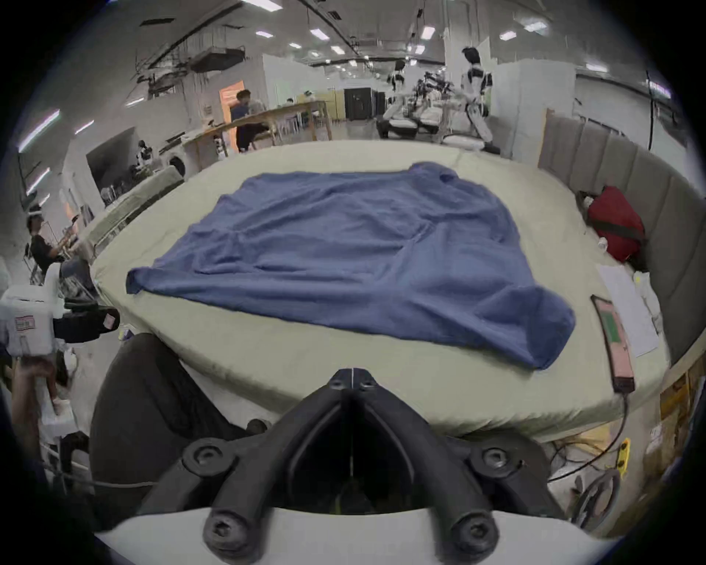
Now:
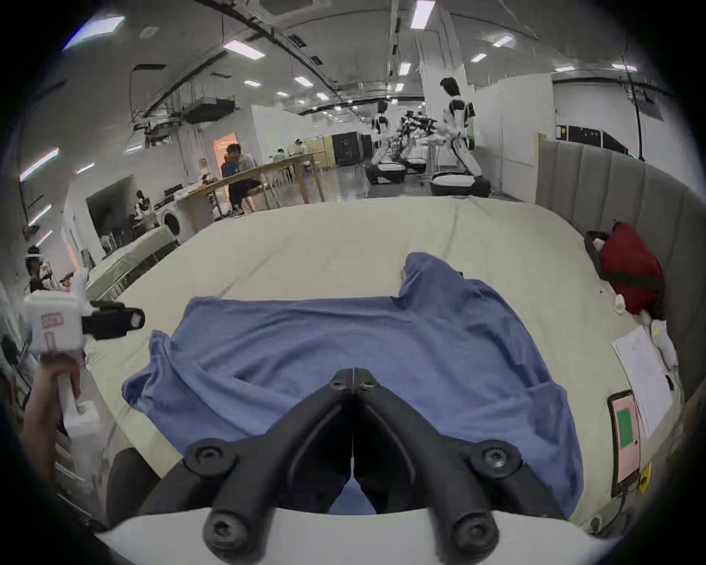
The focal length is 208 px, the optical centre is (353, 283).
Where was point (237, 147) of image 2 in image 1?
[247, 92]
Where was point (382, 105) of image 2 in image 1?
[400, 64]
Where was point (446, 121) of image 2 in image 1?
[463, 87]
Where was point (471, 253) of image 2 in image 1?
[468, 179]
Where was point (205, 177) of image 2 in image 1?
[211, 122]
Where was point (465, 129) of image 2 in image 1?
[481, 96]
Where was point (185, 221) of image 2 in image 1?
[191, 163]
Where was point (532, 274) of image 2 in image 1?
[520, 202]
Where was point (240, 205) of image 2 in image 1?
[246, 149]
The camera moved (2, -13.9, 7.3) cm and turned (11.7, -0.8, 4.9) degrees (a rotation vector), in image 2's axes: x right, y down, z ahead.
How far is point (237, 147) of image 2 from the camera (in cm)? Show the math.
Match in image 1: (247, 92)
Lens distortion: too large to triangulate
Depth by eye: about 231.2 cm
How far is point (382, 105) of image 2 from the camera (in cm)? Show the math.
Match in image 1: (400, 64)
Lens distortion: too large to triangulate
Depth by eye: about 272.1 cm
